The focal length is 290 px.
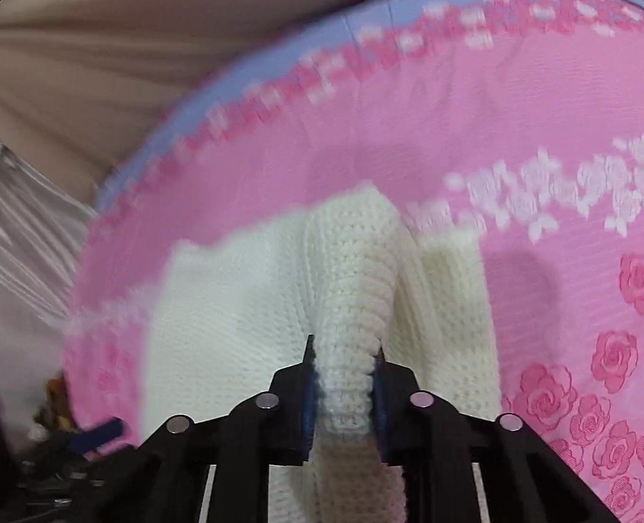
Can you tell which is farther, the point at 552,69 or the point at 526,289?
the point at 552,69

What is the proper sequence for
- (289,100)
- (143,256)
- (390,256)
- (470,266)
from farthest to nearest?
1. (143,256)
2. (289,100)
3. (470,266)
4. (390,256)

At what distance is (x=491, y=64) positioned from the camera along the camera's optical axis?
20.6 cm

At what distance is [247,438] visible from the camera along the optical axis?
0.204ft

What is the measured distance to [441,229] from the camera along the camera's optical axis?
18.5 cm

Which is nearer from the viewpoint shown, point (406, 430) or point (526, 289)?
point (406, 430)

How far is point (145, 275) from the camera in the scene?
0.382 meters

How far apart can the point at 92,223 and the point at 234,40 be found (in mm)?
704

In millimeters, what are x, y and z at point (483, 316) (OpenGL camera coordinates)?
(87, -29, -141)

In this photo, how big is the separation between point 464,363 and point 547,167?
15.0 centimetres

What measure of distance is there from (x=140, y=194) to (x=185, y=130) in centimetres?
15.9

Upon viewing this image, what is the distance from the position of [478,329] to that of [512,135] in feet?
0.502

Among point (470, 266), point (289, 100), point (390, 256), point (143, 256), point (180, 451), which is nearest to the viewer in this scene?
point (180, 451)

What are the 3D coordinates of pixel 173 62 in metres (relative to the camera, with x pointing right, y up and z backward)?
(-0.348, 0.456, -0.496)

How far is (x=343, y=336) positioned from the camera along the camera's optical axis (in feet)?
0.342

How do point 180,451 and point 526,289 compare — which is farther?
point 526,289

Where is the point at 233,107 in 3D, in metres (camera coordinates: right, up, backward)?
(-0.146, 0.250, -0.417)

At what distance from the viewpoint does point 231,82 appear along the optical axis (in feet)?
1.567

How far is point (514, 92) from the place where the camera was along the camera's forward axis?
18.6 cm

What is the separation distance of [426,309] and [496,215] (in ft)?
0.278

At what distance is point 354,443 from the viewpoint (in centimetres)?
9.2

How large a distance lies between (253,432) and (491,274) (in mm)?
157

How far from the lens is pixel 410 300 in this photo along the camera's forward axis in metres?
0.146
